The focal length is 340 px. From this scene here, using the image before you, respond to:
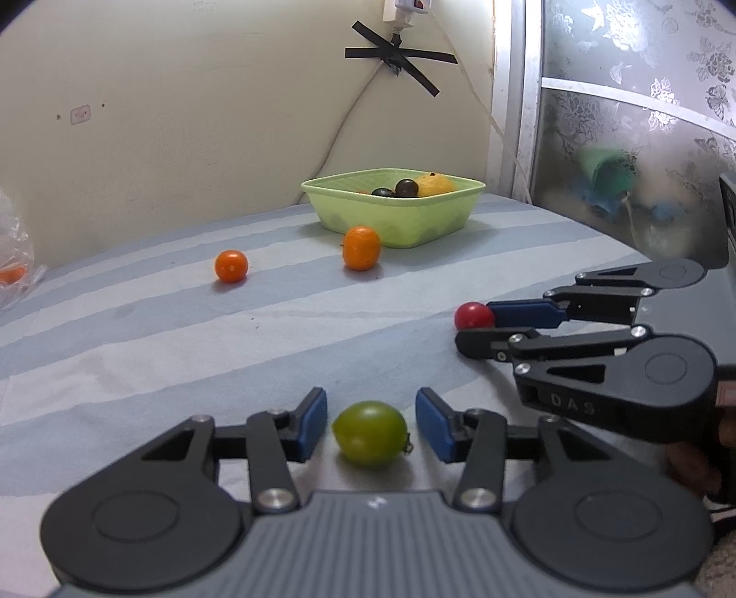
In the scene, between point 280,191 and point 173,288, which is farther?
point 280,191

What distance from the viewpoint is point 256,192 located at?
483 mm

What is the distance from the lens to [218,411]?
0.16m

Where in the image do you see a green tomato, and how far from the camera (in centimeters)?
[370,434], 12.4 centimeters

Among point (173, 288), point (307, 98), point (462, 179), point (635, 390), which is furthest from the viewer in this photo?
point (307, 98)

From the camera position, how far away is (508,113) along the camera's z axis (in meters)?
0.58

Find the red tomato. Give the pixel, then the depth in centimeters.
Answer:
[472,316], 19.7 centimeters

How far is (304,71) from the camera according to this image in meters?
0.41

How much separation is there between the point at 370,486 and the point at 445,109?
64.9 centimetres

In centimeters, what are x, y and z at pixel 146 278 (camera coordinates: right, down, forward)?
(-22.9, -3.8, 28.6)

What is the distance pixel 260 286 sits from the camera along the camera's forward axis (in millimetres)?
265

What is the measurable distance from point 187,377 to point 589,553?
199mm

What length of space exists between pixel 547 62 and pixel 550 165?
229mm

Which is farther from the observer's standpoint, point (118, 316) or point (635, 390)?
point (118, 316)

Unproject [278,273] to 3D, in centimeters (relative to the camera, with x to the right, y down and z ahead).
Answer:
(-8.3, -3.7, 28.5)

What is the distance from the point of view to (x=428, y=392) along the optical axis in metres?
0.14

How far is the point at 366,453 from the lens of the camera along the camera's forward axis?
0.12 metres

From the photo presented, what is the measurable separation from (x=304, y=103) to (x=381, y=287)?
1.211 feet

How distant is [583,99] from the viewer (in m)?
0.46
